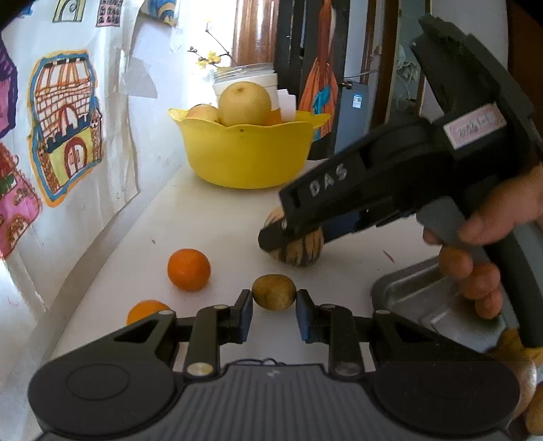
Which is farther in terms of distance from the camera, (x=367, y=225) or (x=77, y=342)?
(x=367, y=225)

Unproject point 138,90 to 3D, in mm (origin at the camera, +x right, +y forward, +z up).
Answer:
(-147, 212, 157)

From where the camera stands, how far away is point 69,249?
0.435 ft

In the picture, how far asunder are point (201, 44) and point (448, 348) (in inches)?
16.73

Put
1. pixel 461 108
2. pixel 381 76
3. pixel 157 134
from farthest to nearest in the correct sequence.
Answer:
pixel 381 76 → pixel 157 134 → pixel 461 108

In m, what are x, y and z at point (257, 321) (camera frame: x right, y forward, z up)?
(-0.011, 0.164, -0.059)

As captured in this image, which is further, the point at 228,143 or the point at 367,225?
the point at 228,143

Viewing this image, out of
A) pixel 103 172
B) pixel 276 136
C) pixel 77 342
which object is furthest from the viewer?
pixel 276 136

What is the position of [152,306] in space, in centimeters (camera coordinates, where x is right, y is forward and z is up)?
(-7.0, 12.9, -4.1)

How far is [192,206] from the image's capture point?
0.278 metres

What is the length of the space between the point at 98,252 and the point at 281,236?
156 mm

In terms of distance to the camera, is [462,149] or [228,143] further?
[228,143]

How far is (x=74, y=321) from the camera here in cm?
13.3

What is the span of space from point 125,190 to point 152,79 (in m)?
0.141

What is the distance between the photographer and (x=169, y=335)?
79 mm

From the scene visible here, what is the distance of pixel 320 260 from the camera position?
8.76 inches

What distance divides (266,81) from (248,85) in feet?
0.187

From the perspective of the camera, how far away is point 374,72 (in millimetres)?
1770

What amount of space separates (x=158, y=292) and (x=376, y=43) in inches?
97.22

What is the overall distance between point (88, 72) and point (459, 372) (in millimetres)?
260

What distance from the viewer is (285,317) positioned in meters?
0.168

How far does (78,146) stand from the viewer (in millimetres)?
132

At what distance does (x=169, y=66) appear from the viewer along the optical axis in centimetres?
25.9
